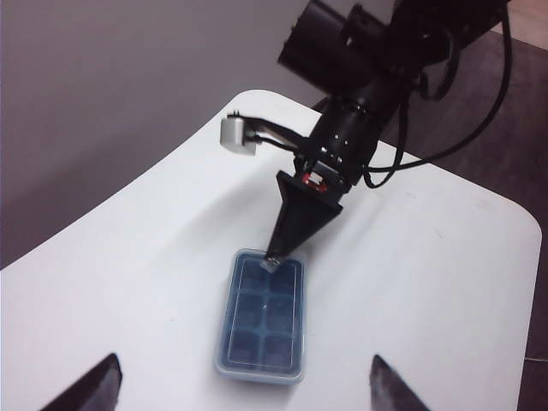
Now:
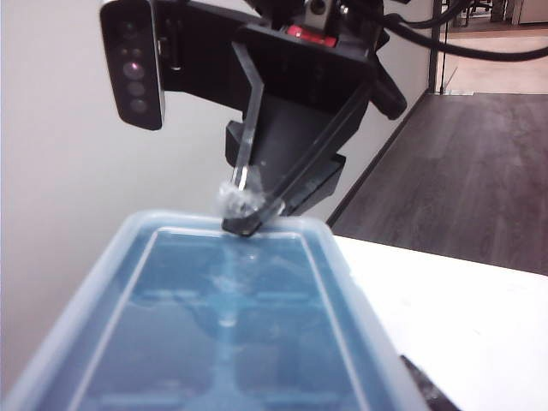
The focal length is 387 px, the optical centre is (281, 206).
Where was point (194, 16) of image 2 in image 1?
moved
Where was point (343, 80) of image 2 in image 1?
moved
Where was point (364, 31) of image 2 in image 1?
moved
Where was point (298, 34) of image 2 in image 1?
moved
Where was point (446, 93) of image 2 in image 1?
hidden
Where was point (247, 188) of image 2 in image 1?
moved
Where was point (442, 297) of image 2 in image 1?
[412, 195]
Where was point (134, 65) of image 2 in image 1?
moved
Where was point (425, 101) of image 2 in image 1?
hidden
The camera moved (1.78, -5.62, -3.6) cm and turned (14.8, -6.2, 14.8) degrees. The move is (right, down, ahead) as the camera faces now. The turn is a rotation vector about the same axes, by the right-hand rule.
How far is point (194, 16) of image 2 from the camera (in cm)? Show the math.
Match in image 1: it moved, so can't triangulate
Depth ≈ 17.5 cm
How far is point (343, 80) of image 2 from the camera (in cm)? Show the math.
Match in image 1: it moved, so can't triangulate
Depth ≈ 15.4 cm
